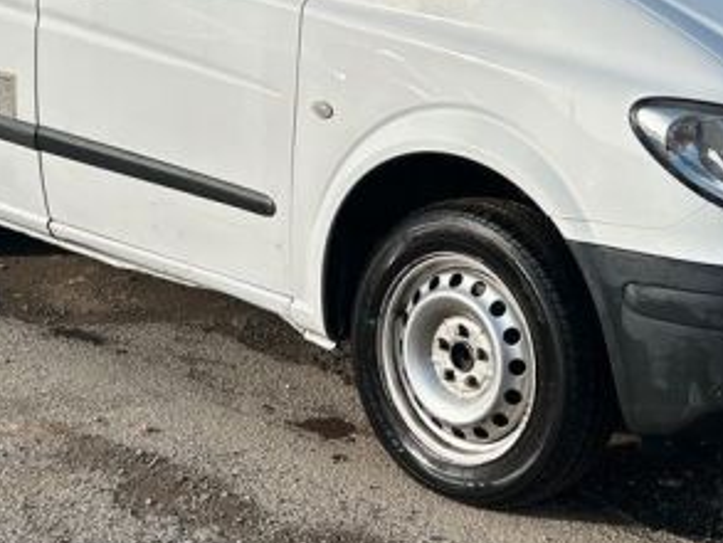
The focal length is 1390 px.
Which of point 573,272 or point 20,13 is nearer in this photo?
point 573,272

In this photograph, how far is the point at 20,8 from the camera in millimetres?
4212

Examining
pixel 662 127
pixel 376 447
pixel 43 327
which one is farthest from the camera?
pixel 43 327

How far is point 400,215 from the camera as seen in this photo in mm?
3509

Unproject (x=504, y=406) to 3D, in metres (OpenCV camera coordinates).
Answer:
(0.33, 0.31, 3.23)

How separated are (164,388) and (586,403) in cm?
148

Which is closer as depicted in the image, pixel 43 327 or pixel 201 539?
pixel 201 539

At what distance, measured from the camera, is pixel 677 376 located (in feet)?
9.54

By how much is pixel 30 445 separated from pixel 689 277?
1809mm

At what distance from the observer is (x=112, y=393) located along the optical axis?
4.07 m

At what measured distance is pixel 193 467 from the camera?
3569mm

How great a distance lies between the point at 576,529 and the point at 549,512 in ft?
0.31

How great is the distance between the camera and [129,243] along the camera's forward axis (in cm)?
404

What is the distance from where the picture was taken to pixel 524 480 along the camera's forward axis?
10.5 ft

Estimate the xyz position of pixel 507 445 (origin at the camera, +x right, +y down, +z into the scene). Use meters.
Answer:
(0.34, 0.40, 3.24)

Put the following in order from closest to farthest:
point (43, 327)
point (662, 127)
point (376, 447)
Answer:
1. point (662, 127)
2. point (376, 447)
3. point (43, 327)

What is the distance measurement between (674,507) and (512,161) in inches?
38.1

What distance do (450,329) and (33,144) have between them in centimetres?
163

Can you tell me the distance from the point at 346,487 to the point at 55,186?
4.63 ft

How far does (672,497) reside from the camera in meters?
3.43

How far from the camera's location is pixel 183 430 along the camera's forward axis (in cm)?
380

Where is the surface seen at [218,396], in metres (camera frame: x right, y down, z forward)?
(-0.41, 0.35, 4.05)
